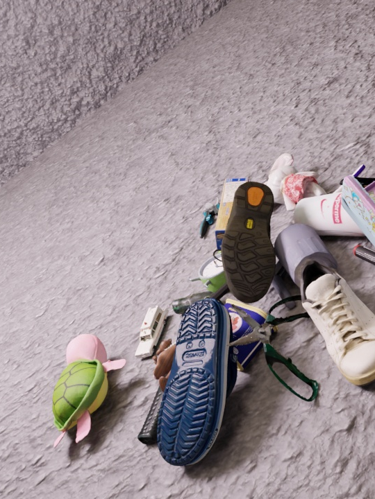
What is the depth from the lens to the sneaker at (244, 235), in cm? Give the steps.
Edge pixels: (246, 182), (249, 303)
Real size across the line of sight ≈ 21.8 cm
Size in pixels = √((249 - 246)² + (303 - 182)²) = 121 px
Focal length ≈ 640 px
Distance from the camera = focal length · real size / size in pixels = 640 · 21.8 / 121 = 115.3 cm
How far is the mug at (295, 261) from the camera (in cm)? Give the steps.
Edge pixels: (294, 223), (303, 299)
Real size across the line of sight ≈ 13.2 cm
Size in pixels = √((303 - 294)² + (299 - 223)²) = 77 px
Distance from the camera = focal length · real size / size in pixels = 640 · 13.2 / 77 = 109.7 cm
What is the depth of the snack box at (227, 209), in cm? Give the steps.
Edge pixels: (244, 177), (217, 249)
Real size across the line of sight ≈ 16.5 cm
Size in pixels = √((244 - 217)² + (249 - 177)²) = 77 px
Distance from the camera = focal length · real size / size in pixels = 640 · 16.5 / 77 = 137.1 cm
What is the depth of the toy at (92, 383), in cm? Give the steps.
Edge pixels: (105, 348), (53, 446)
Real size across the line of sight ≈ 20.0 cm
Size in pixels = √((105 - 53)² + (446 - 348)²) = 111 px
Distance from the camera = focal length · real size / size in pixels = 640 · 20.0 / 111 = 115.3 cm
